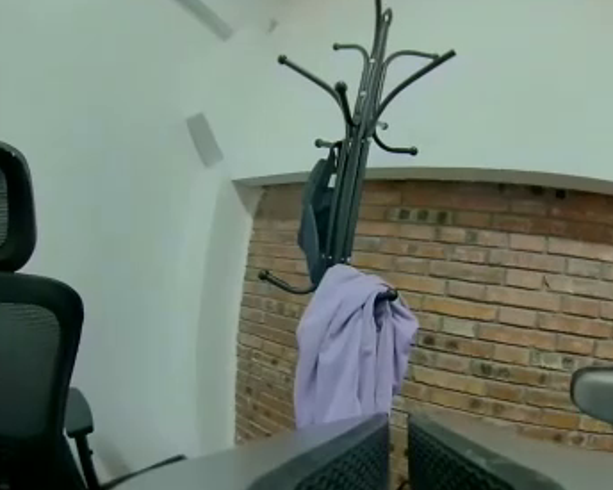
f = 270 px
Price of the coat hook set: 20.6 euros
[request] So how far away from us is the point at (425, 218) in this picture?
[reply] roughly 81.6 cm
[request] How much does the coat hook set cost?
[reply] The coat hook set costs 20.6 euros.
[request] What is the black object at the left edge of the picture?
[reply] An office chair
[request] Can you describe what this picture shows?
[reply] A tilted view from behind a gripper shows a black coat rack holding a lilac garment and a dark item, in front of a white and brick wall, with a black mesh office chair on the left.
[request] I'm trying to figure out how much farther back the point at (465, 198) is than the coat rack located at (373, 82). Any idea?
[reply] roughly 21.7 cm
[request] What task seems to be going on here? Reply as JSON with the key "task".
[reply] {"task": "unclear, possibly handling clothes on a coat rack"}
